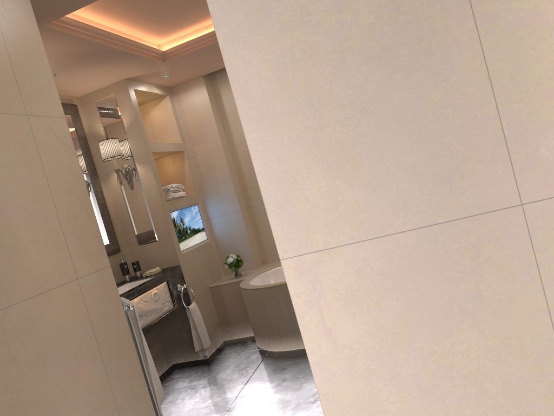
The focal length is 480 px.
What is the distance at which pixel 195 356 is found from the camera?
421 centimetres

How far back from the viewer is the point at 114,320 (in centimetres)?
194

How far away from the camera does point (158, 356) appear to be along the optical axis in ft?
13.5

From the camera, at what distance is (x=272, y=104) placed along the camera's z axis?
89 centimetres

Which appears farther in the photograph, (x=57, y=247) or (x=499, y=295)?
(x=57, y=247)

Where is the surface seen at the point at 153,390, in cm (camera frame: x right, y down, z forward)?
(-59, 88, 232)

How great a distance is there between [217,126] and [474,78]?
4.05 m

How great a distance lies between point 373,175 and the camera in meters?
0.86

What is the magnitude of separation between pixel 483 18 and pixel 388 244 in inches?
15.9

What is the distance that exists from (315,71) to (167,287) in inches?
127

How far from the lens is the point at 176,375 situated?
3.97 metres

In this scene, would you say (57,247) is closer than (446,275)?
No

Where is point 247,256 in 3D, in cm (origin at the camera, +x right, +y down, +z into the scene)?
(-29, 48, 477)

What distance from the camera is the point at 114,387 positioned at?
1843 millimetres

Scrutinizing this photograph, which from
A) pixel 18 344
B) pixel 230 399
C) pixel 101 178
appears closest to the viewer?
pixel 18 344

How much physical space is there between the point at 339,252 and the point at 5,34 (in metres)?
1.59

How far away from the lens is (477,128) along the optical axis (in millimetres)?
798

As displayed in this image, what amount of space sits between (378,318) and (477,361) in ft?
0.60

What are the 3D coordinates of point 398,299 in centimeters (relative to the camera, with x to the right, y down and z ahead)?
(22, 17, 87)

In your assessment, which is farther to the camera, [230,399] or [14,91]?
[230,399]

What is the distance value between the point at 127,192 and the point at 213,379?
1739mm

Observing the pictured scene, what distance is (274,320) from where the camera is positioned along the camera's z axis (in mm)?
3809

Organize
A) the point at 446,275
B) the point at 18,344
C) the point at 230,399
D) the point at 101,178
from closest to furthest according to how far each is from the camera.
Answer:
the point at 446,275 < the point at 18,344 < the point at 230,399 < the point at 101,178
